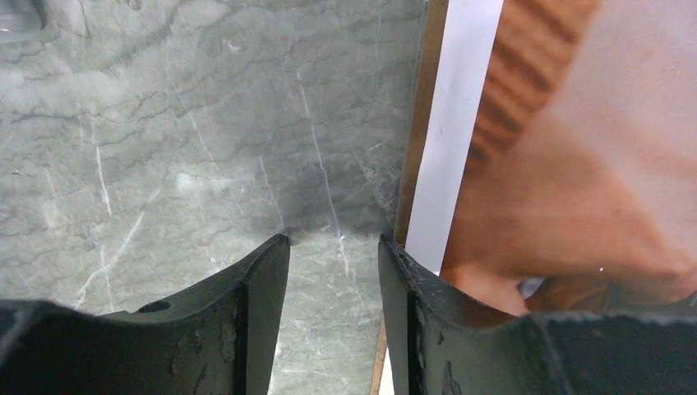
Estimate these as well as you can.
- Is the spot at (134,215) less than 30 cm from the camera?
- yes
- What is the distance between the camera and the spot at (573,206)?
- 13.5 cm
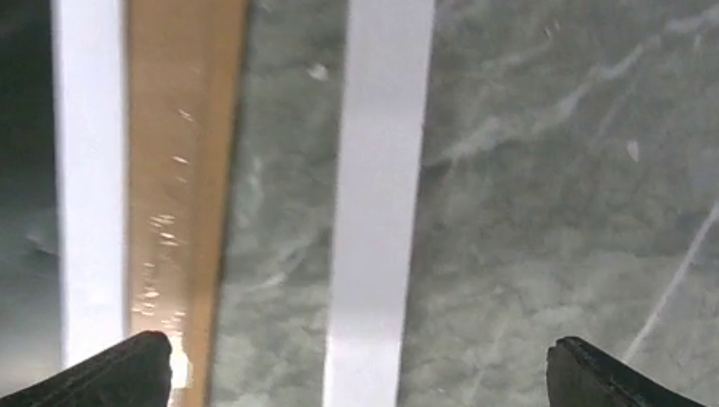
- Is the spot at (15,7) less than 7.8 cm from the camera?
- no
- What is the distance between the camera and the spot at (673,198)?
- 20.5 cm
